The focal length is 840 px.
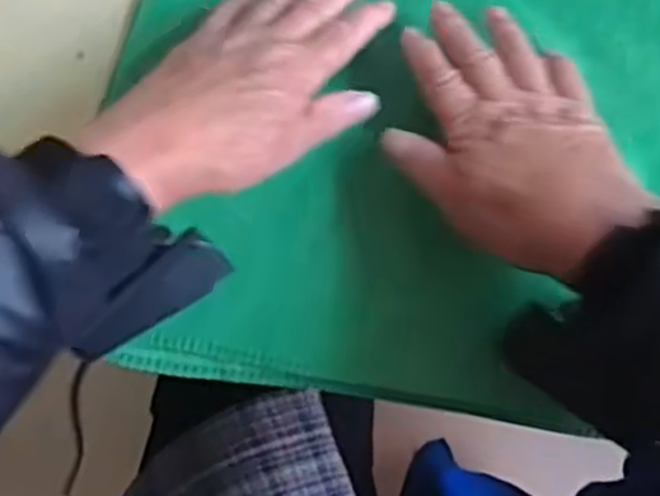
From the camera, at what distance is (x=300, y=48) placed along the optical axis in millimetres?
411

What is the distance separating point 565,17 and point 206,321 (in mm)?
262

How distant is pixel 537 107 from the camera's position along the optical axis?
0.393m

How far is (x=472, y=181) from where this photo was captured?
14.43 inches

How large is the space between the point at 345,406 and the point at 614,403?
33.9cm

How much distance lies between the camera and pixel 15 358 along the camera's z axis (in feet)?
1.065

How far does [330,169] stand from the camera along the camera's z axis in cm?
42.9

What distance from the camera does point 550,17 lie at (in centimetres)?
46.7

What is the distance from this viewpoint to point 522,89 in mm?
403

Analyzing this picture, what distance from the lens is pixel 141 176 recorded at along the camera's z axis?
35.0cm

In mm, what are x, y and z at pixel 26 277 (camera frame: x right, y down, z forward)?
(-107, 9, 315)

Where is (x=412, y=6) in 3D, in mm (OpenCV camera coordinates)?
(47, -138, 466)

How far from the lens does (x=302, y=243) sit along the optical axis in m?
0.422

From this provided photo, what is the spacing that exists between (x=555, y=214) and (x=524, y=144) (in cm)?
4.8

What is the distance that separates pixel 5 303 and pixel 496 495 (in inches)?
18.89

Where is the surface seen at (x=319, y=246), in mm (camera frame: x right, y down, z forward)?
(-4, -2, 424)
